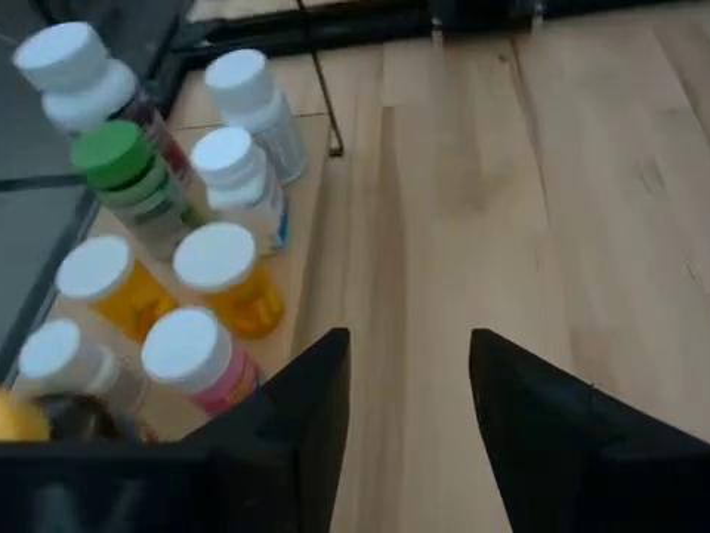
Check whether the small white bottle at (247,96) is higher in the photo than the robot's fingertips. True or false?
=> True.
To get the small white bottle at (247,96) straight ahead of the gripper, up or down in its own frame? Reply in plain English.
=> In the gripper frame, the vertical direction toward the small white bottle at (247,96) is up.
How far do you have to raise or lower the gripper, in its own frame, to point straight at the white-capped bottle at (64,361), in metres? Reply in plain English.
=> The gripper's vertical error to the white-capped bottle at (64,361), expressed in its own frame, is 0.066m down.
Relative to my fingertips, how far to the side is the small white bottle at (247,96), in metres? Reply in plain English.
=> The left-right offset of the small white bottle at (247,96) with respect to the end effector is 0.095m left.
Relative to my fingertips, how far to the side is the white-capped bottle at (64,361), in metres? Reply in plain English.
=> The left-right offset of the white-capped bottle at (64,361) with respect to the end effector is 0.163m left.
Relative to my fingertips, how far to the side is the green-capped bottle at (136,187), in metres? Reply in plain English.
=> The left-right offset of the green-capped bottle at (136,187) with respect to the end effector is 0.163m left.
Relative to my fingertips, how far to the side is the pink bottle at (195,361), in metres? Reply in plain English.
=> The left-right offset of the pink bottle at (195,361) with respect to the end effector is 0.091m left.
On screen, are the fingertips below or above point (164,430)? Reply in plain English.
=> In the photo, the fingertips are above point (164,430).
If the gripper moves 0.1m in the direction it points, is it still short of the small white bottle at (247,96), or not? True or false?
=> True
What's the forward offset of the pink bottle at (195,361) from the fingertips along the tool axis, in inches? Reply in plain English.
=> Depth-wise, along the approach, the pink bottle at (195,361) lies in front of the fingers by 3.6in.
